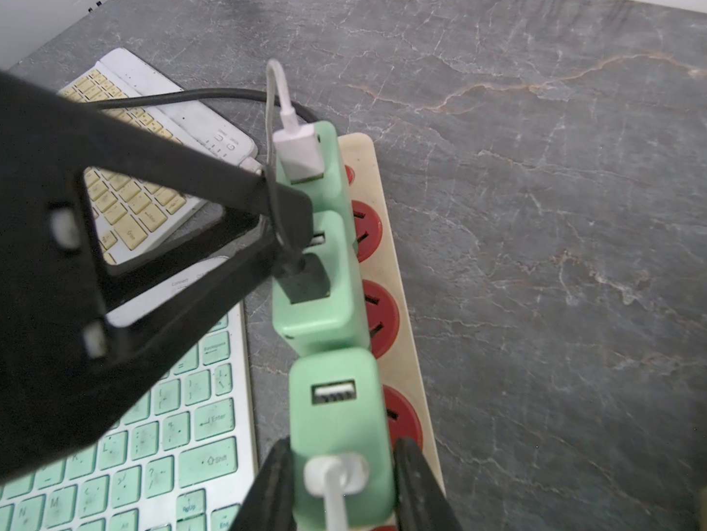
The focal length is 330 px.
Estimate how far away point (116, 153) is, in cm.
6.3
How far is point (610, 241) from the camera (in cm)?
17.2
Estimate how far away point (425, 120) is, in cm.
23.4
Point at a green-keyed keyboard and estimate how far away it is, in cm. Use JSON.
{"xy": [144, 497], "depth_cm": 15.4}
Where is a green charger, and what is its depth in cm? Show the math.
Position in the image: (335, 387)
Opposite edges: (290, 444), (388, 434)
Span in the image = √((388 − 290)² + (444 − 434)²) = 99 px
Physical span ≈ 2.5 cm
Depth = focal length × physical span / span in the image = 330 × 2.5 / 99 = 8.3 cm
